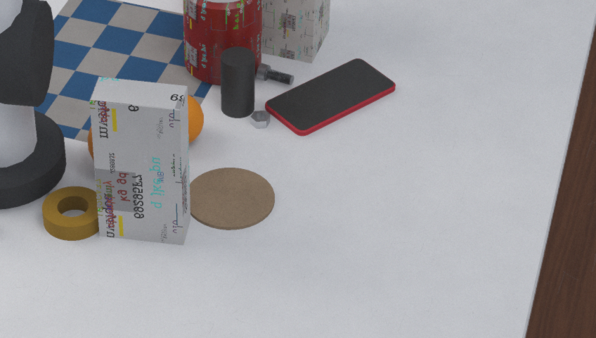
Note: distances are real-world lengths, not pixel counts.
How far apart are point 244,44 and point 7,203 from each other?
0.33m

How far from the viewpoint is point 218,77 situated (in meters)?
1.78

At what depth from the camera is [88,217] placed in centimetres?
158.7

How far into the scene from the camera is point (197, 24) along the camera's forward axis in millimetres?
1740

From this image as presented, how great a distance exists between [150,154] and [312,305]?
215 mm

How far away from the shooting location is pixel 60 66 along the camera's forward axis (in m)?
1.81

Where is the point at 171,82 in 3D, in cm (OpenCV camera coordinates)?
(-14.4, -9.9, 179.2)

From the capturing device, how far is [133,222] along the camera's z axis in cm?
157.5

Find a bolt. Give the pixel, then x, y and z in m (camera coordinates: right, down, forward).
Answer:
(273, 74), at (-0.029, -0.107, 1.789)

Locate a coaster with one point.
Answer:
(230, 198)

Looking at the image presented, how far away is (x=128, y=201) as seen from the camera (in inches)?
61.33

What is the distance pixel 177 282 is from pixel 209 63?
0.32 m

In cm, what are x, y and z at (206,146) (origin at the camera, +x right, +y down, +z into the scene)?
(-9.9, -2.4, 170.7)

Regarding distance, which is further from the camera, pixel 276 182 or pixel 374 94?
pixel 374 94

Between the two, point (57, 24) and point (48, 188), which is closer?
point (48, 188)

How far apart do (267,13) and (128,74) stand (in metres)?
0.17

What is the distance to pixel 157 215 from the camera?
1.56 m

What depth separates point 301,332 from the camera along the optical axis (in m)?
1.50

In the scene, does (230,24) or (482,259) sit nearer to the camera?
(482,259)
